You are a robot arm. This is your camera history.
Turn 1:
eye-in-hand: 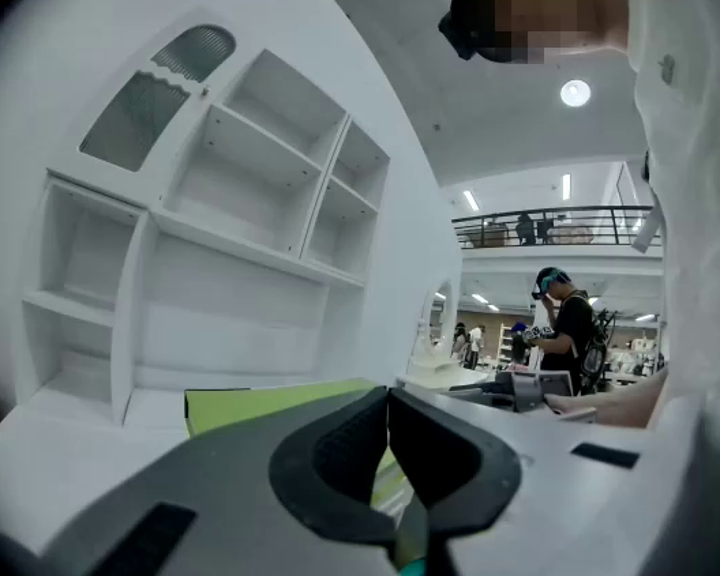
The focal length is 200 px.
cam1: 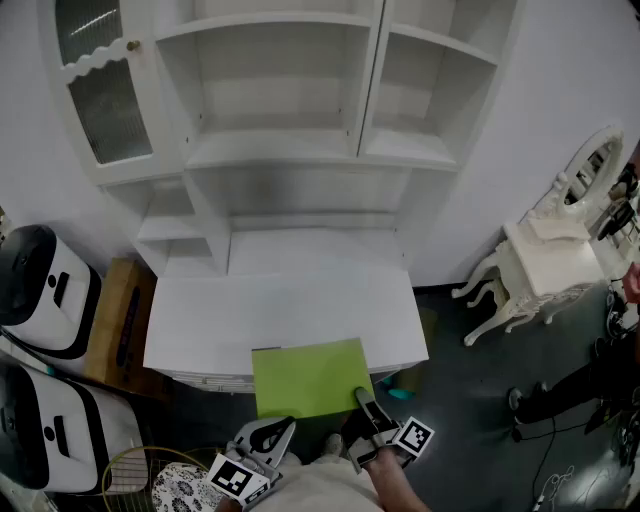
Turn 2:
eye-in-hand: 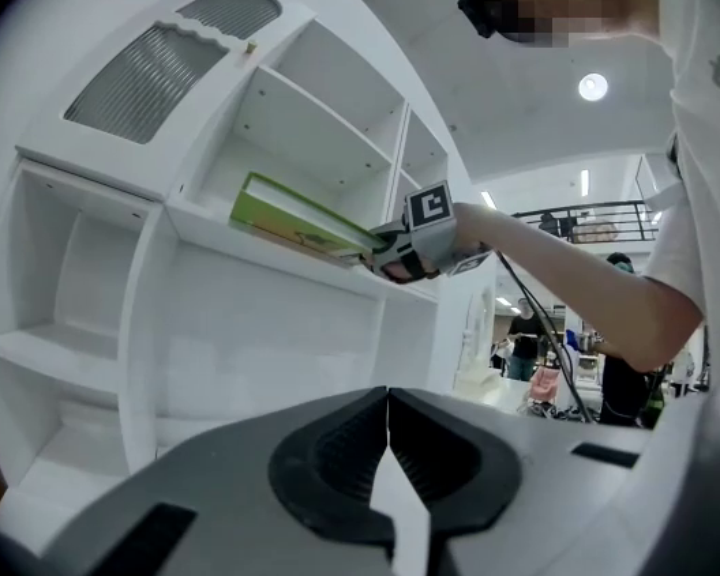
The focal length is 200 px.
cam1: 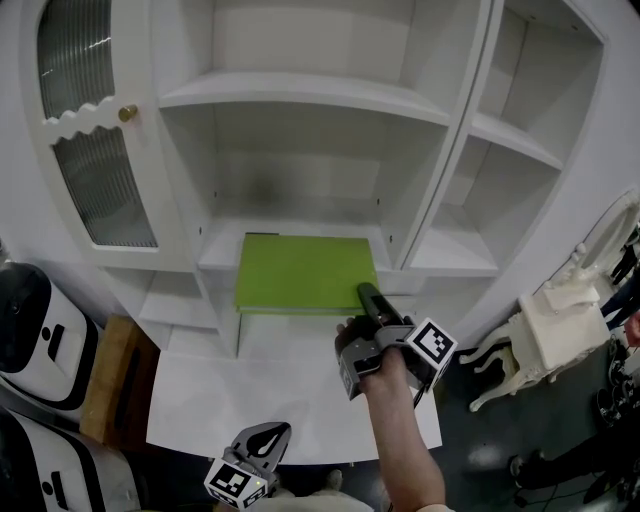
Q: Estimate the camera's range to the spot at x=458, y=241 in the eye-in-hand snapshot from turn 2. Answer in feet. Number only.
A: 0.7
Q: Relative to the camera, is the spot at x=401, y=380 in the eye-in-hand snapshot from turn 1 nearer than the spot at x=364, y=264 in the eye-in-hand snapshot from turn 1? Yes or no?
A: no
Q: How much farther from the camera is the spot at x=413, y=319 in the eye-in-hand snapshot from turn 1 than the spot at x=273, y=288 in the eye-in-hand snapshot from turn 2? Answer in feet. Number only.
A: 3.1
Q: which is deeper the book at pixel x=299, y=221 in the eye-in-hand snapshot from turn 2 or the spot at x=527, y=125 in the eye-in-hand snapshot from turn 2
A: spot at x=527, y=125 in the eye-in-hand snapshot from turn 2
